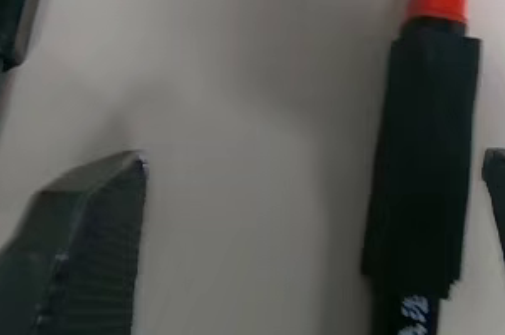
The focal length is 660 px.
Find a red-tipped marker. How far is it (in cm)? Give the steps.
Pixel: (420, 149)
Opposite edges: (370, 194), (466, 204)
Apparent span = sqrt((466 - 370)^2 + (204 - 194)^2) = 97 px
True span ≈ 1.6 cm
Distance from the camera = focal length * true span / apparent span = 660 * 1.6 / 97 = 10.9 cm
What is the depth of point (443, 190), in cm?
11.2
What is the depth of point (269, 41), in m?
0.117
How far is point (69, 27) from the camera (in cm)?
11.1
